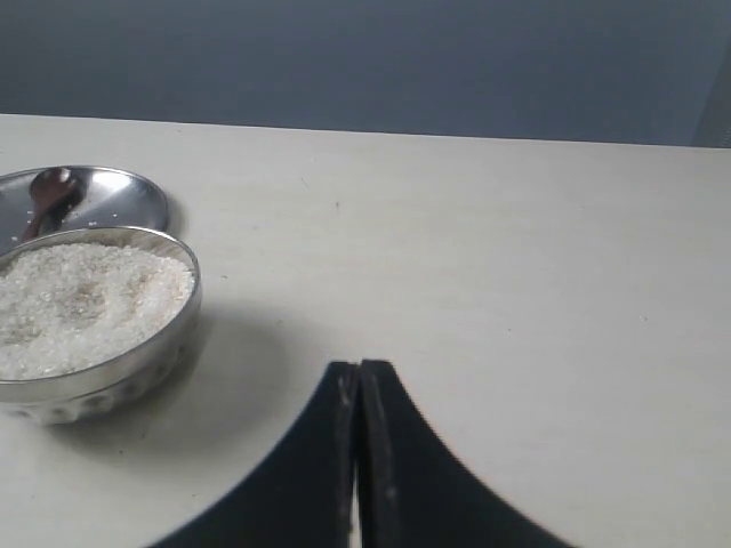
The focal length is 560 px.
distance from camera to the spot at x=675, y=332	15in
distance from camera to the spot at x=296, y=225	20in
distance from camera to the spot at x=464, y=413	13in
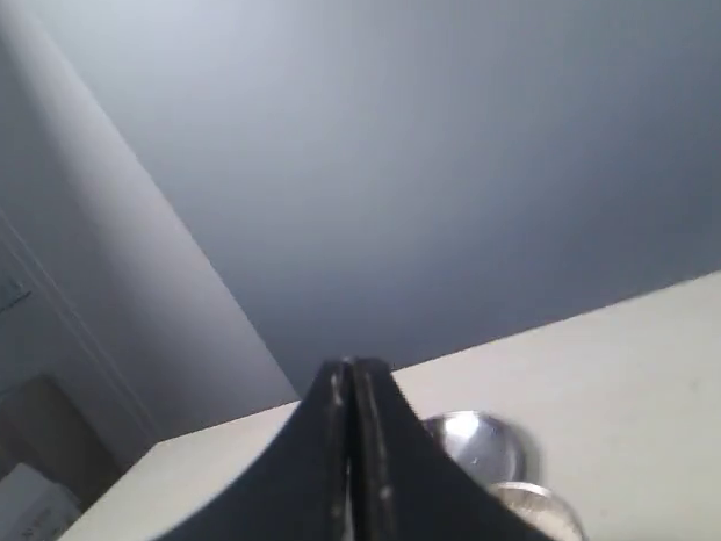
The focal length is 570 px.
distance from camera to the spot at x=635, y=138	30in
distance from camera to the spot at x=247, y=327	48in
distance from camera to the spot at x=37, y=280	55in
